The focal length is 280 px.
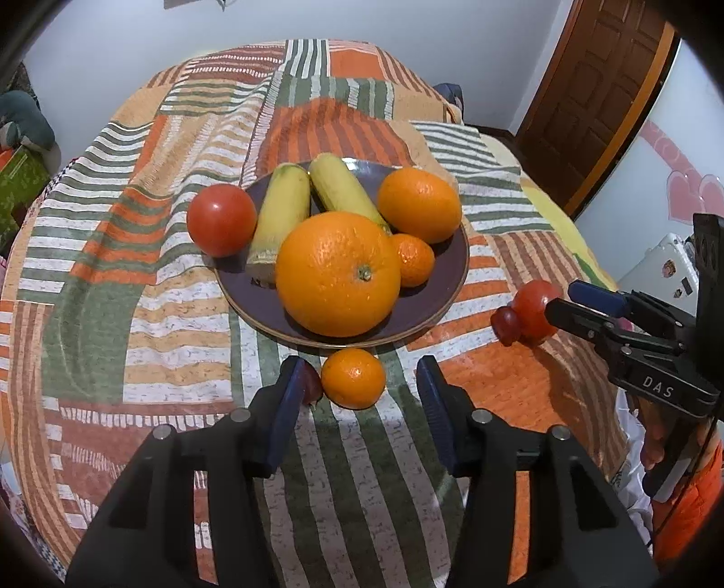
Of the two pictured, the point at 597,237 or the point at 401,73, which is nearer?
the point at 401,73

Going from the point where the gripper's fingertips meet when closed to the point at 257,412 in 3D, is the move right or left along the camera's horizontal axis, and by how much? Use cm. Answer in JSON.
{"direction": "left", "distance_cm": 3.3}

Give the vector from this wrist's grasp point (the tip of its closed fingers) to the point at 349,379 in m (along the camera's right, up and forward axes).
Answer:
(-0.007, -0.008, 0.001)

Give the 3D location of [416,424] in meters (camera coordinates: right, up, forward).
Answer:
(0.029, -0.071, 0.135)

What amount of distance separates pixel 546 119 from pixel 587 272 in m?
1.950

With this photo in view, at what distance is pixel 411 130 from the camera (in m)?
0.322

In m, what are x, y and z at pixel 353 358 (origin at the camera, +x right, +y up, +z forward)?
(-0.005, -0.034, 0.137)

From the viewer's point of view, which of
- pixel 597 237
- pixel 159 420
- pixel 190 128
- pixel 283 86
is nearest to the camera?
pixel 159 420

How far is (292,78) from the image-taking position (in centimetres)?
36.9

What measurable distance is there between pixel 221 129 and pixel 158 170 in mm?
89

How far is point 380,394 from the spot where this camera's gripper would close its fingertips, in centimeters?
2.2

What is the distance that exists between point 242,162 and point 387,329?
23.1 centimetres

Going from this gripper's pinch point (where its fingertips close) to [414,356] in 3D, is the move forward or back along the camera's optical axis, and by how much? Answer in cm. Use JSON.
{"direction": "forward", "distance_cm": 3.7}

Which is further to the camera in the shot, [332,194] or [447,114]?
[447,114]

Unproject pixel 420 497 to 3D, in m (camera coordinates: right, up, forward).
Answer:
(0.028, -0.100, 0.106)

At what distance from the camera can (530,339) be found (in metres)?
0.182

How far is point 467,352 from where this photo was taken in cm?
17.2

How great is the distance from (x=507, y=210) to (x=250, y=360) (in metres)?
0.296

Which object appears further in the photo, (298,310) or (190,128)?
(190,128)

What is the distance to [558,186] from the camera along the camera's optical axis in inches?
59.30

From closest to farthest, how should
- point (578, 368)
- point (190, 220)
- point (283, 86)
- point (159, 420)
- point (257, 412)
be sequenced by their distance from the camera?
1. point (257, 412)
2. point (159, 420)
3. point (190, 220)
4. point (578, 368)
5. point (283, 86)

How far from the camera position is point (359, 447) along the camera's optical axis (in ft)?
0.423

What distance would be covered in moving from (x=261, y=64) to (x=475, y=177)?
46.1cm

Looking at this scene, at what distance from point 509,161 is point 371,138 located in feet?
0.769

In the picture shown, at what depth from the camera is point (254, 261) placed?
158 mm

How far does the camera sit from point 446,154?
1.020 feet

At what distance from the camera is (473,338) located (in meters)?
0.178
